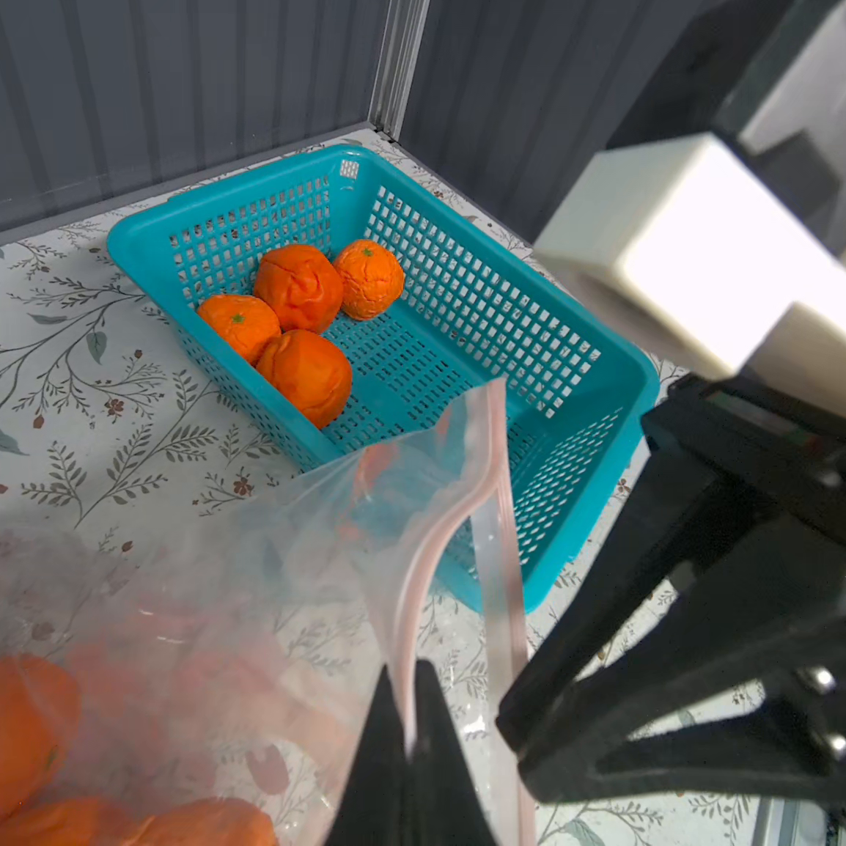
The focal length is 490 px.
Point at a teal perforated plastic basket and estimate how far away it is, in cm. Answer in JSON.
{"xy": [234, 187], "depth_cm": 39.0}
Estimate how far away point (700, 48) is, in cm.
7.7
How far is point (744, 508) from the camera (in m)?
0.12
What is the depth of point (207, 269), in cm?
40.1
